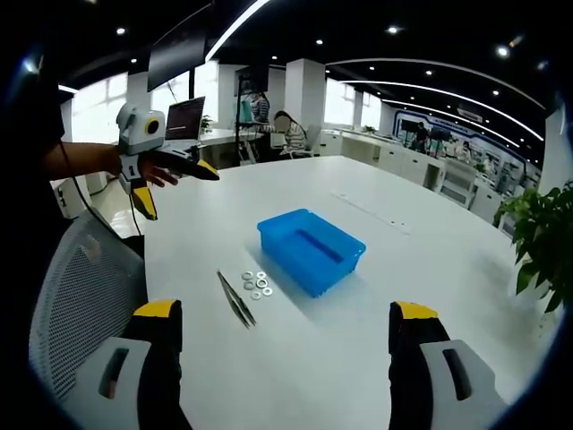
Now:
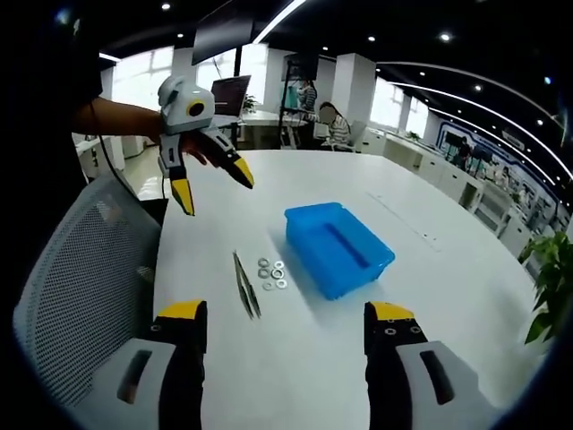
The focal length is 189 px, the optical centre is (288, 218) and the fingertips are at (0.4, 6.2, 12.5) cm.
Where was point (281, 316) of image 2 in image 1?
[273, 321]
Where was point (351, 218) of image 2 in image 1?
[319, 220]
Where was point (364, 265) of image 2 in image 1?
[339, 260]
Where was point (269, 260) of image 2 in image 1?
[252, 272]
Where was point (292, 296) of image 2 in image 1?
[279, 300]
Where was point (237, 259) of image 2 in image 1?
[222, 277]
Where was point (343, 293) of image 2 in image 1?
[325, 288]
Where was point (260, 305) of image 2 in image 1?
[253, 314]
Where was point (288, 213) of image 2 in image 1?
[261, 226]
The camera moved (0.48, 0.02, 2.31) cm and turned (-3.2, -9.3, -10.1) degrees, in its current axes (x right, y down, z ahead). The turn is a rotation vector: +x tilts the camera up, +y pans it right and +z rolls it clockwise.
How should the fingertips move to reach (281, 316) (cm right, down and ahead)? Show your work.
Match in image 1: (273, 321)
Lens distortion: too large to triangulate
Depth by eye ≈ 21.8 cm
Right of the camera ≈ -0.8 cm
Down from the camera ≈ 12.5 cm
Offset = (right, down, depth) - fingertips = (-0.8, 12.5, 21.8) - (0.4, 6.2, 12.5) = (-1.2, 6.3, 9.3) cm
Between the fingers? no
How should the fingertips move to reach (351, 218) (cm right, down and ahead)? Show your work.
Match in image 1: (319, 220)
Lens distortion: small
With the camera's turn undone = (319, 220) rotated by (3.2, 9.3, 10.1) degrees = (352, 218)
Shift in x = 352 - 351 = 1 px, too small to triangulate
Depth by eye ≈ 33.9 cm
Right of the camera ≈ 11.8 cm
Down from the camera ≈ -0.1 cm
Offset = (right, down, depth) - fingertips = (11.8, -0.1, 33.9) - (0.4, 6.2, 12.5) = (11.4, -6.3, 21.4) cm
Between the fingers? no
